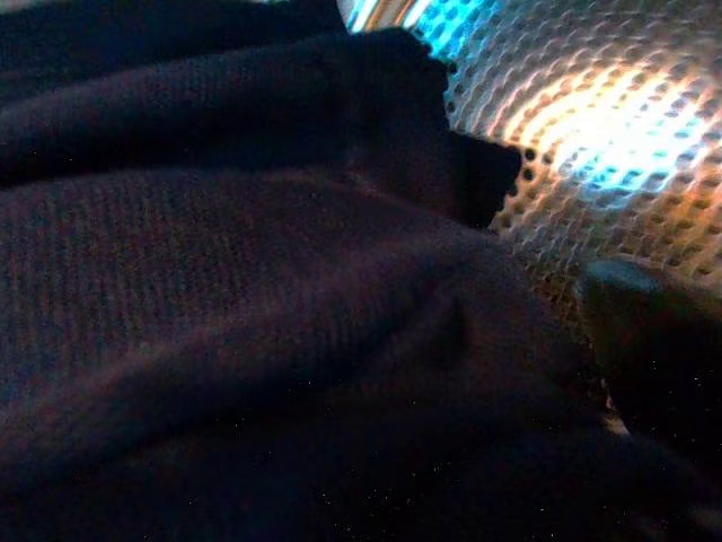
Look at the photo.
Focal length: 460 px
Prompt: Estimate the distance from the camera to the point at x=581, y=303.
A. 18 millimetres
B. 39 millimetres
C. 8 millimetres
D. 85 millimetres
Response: D. 85 millimetres

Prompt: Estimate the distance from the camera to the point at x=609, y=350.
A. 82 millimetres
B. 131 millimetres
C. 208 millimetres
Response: A. 82 millimetres

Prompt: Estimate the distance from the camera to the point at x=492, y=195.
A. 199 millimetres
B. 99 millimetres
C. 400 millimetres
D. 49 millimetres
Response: A. 199 millimetres

